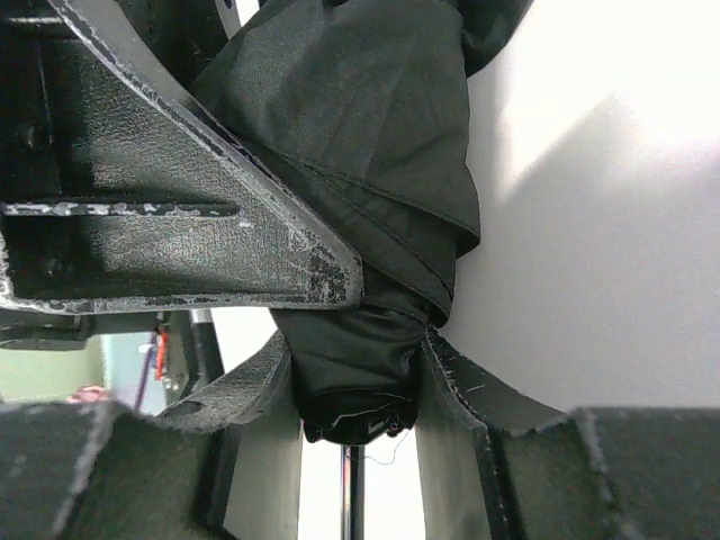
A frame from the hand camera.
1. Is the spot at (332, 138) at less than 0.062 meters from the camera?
no
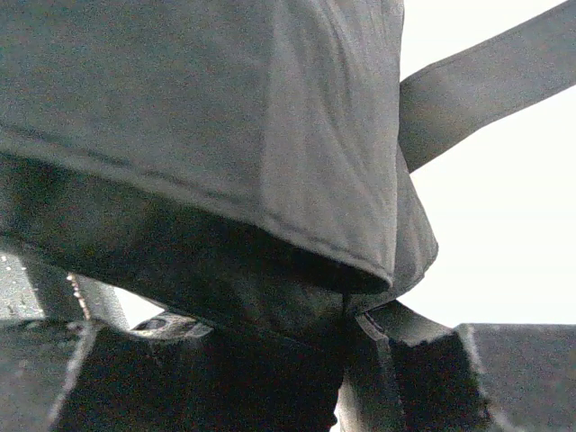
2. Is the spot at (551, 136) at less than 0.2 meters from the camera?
yes
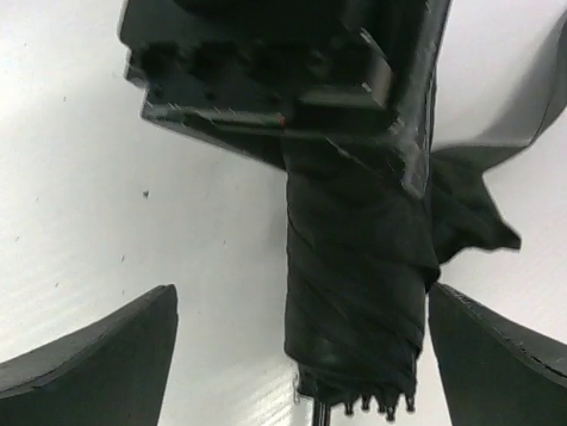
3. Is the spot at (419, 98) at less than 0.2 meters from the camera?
yes
